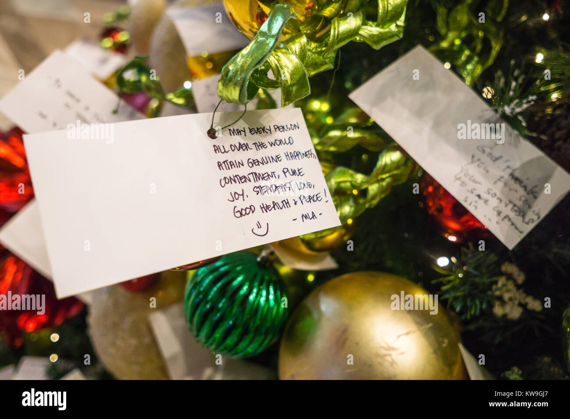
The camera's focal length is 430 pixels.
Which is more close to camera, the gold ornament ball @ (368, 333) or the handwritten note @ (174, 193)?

The handwritten note.

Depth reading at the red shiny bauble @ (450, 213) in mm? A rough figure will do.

238 mm.

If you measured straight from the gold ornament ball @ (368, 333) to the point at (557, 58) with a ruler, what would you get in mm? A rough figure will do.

186 mm.

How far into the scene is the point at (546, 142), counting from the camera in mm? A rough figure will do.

249 mm.

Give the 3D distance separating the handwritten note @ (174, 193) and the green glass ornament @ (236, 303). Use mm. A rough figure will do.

85 mm.

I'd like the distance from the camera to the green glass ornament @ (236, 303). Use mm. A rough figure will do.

244 mm.

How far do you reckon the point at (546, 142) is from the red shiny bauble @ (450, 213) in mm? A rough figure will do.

73 mm.

